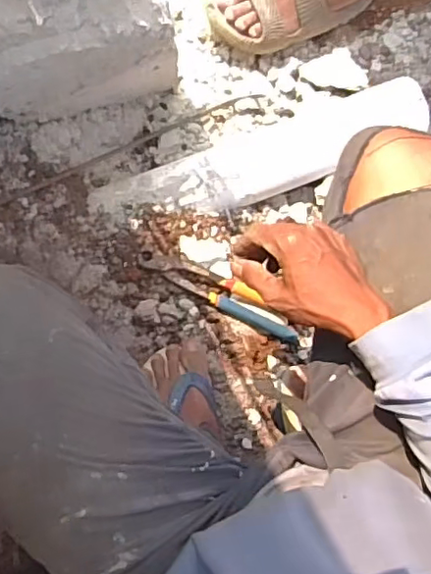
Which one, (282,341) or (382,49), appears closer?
(282,341)

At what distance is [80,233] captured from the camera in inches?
27.55

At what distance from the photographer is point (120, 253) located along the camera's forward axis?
0.73 metres

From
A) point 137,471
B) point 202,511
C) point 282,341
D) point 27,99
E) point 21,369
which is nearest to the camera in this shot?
point 21,369

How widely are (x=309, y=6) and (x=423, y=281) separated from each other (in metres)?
0.58

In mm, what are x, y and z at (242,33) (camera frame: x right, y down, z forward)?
(42, -383, 915)

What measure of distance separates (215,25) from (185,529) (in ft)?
2.43

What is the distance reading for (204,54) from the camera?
0.96m

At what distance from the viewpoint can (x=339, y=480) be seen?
461 mm

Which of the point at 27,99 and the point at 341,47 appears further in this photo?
the point at 341,47

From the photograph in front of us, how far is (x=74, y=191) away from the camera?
29.40 inches

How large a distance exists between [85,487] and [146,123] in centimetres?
57.7

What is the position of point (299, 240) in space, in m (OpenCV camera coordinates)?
(0.070, -0.038, 0.499)

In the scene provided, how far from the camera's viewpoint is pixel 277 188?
0.80 meters

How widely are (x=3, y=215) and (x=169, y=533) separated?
0.41 m

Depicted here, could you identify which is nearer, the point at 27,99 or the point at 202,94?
the point at 27,99

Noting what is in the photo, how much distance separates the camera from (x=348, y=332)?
0.48 m

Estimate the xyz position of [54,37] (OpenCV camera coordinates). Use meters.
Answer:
(-0.144, -0.223, 0.543)

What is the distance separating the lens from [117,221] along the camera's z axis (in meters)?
0.73

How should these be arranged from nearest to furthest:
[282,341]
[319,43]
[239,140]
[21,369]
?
[21,369] < [282,341] < [239,140] < [319,43]

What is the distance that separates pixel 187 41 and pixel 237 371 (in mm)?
545

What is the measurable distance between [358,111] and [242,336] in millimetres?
365

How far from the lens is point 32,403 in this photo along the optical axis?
1.225 ft
